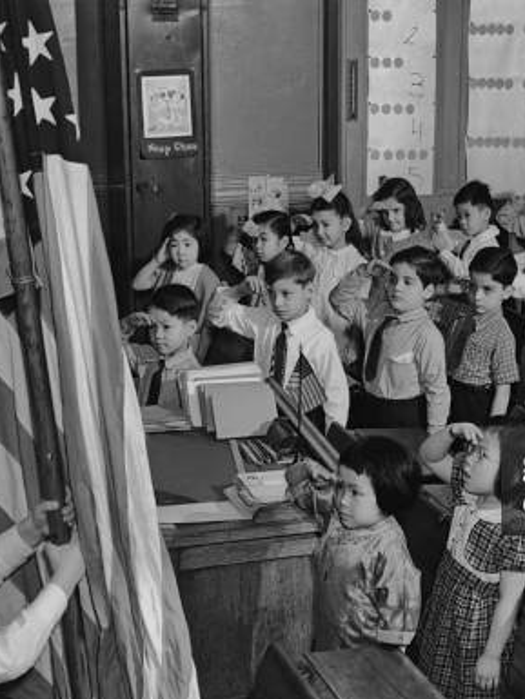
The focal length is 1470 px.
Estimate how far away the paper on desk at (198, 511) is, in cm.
491.6
